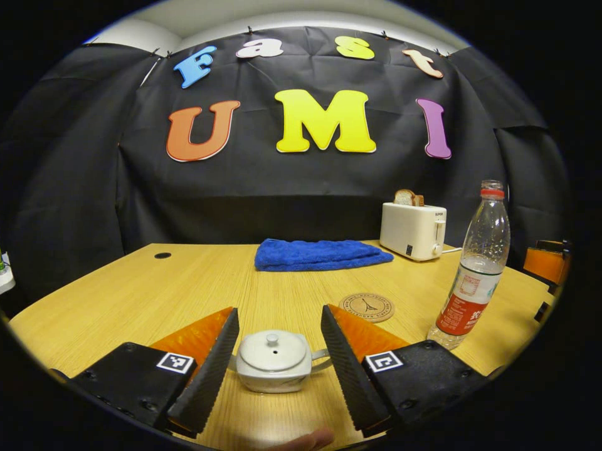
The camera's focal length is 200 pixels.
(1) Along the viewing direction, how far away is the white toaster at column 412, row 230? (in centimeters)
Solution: 44.1
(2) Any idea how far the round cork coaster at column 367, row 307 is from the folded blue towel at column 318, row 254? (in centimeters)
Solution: 19.8
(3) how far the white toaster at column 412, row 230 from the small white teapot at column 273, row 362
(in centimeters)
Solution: 45.8
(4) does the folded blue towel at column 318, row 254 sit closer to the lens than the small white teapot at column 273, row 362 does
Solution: No
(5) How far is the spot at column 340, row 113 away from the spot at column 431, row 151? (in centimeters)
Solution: 35.3
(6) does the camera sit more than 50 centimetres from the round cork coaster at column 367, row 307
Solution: No
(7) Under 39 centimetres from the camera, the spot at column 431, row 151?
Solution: No
